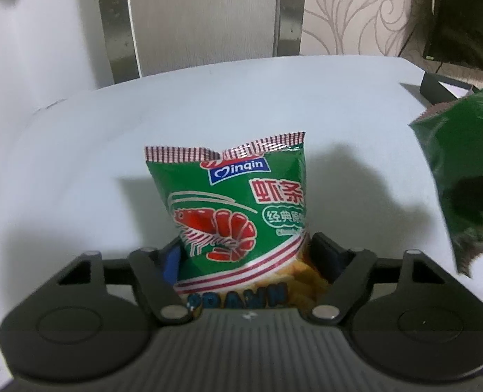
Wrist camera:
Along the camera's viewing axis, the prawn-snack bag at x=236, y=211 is 4 inches out.
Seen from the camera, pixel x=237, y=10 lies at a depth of 15 inches.
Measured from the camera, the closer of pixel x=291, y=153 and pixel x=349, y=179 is pixel x=291, y=153.
